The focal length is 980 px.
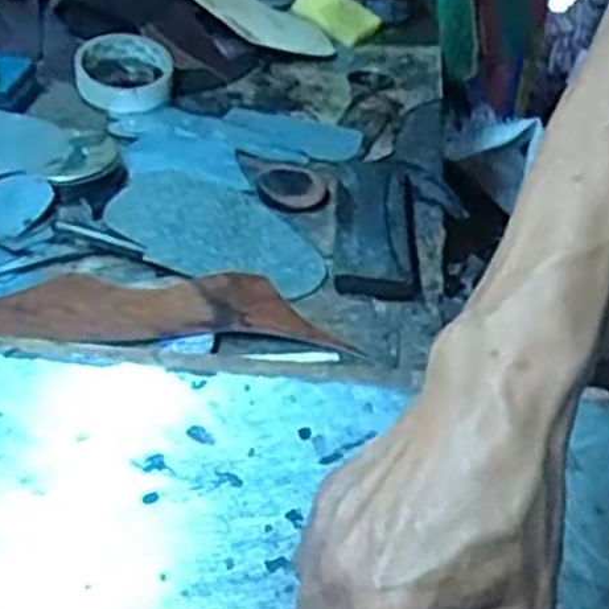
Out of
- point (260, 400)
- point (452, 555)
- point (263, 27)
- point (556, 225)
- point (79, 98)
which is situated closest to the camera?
point (452, 555)

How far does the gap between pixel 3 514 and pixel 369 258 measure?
292 millimetres

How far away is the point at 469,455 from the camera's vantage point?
0.319 m

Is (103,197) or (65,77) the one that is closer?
(103,197)

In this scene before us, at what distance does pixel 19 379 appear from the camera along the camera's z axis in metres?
0.539

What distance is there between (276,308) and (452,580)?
325 millimetres

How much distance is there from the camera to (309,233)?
697 mm

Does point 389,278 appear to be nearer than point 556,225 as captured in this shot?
No

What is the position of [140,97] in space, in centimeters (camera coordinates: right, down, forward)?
(-14.2, -18.1, 85.2)

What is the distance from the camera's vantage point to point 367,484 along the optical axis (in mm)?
342

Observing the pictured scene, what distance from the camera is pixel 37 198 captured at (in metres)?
0.692

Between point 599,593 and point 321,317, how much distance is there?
257 mm

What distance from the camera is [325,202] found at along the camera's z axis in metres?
0.724

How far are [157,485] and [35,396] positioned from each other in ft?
0.314

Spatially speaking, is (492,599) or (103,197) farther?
(103,197)

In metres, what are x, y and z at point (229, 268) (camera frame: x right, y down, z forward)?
(-0.049, -0.024, 0.643)

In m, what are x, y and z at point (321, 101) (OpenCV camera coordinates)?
(0.016, -0.190, 0.909)

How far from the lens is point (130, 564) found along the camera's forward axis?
17.53 inches

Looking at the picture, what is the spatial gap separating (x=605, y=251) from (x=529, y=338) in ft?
0.142

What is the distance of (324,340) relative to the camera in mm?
598

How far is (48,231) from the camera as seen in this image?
66.9cm

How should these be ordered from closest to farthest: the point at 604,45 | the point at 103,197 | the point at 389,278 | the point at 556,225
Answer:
the point at 556,225 < the point at 604,45 < the point at 389,278 < the point at 103,197

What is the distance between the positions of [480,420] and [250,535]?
0.563 feet
